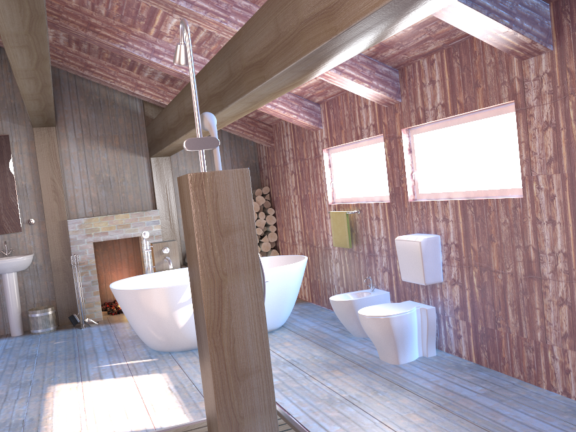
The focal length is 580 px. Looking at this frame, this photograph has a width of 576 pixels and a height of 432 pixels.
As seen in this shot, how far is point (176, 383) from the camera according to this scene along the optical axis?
436 cm

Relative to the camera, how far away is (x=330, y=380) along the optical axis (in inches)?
160

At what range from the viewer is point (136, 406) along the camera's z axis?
3946 mm

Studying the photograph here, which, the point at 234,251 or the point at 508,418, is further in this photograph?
the point at 508,418

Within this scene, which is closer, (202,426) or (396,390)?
(202,426)

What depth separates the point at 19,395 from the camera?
4.49m

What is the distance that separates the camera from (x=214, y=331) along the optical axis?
91.8 inches

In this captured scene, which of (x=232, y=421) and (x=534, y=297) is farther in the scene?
(x=534, y=297)

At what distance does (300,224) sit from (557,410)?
161 inches

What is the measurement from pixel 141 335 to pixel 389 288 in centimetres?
229

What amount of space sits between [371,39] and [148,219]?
539 cm

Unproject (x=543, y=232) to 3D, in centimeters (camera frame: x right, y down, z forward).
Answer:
(148, 9, 336)

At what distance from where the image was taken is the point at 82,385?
15.0 feet

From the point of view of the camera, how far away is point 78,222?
708 cm

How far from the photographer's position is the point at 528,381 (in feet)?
11.8

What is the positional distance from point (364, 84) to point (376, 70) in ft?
0.51

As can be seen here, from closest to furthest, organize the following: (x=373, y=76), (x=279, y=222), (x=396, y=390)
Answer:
1. (x=396, y=390)
2. (x=373, y=76)
3. (x=279, y=222)

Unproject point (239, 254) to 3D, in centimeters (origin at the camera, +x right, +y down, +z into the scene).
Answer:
(-20, 16, 237)

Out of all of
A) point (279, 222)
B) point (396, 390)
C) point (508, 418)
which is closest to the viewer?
point (508, 418)

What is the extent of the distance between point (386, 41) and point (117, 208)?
456cm

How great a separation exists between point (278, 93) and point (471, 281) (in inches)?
73.0

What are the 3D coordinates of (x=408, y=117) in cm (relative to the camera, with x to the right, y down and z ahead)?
(94, -76, 450)

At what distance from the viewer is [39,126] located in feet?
22.7
